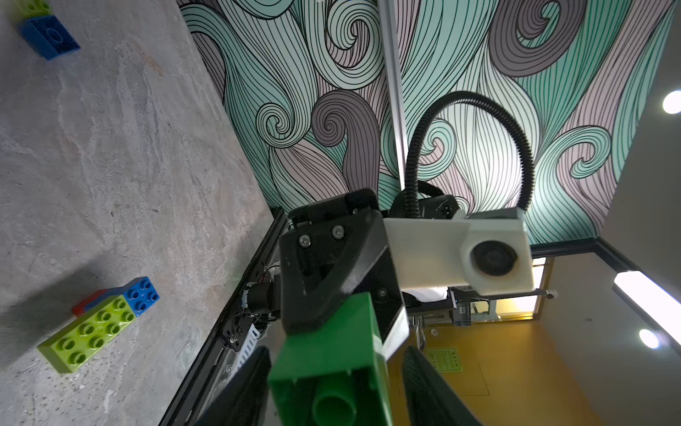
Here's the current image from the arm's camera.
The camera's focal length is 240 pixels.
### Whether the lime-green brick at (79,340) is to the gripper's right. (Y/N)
N

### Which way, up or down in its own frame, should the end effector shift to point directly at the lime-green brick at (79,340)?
down

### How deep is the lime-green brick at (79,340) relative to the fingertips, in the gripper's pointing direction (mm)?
91

